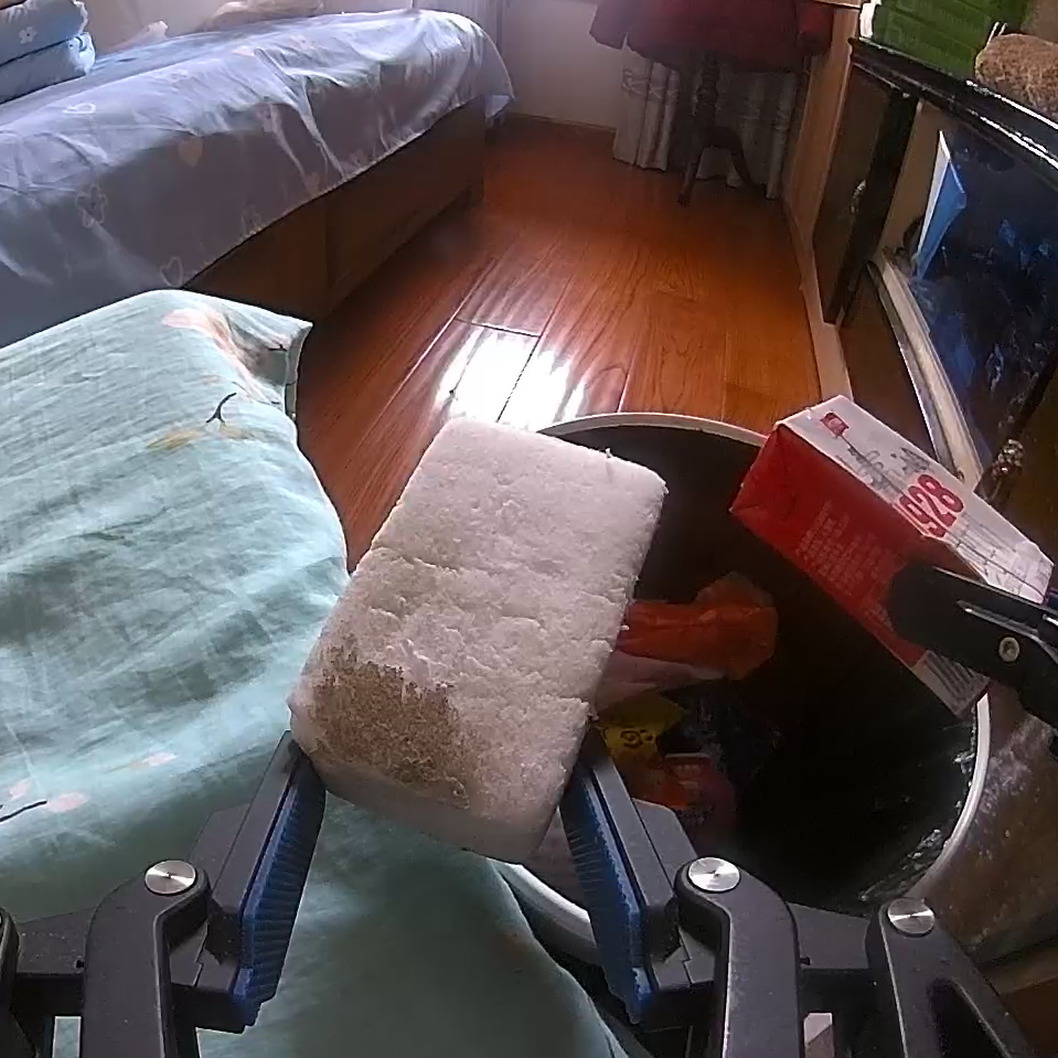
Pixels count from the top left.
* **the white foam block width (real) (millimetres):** 44
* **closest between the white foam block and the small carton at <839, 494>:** white foam block
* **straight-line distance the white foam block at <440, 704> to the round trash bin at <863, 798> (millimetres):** 192
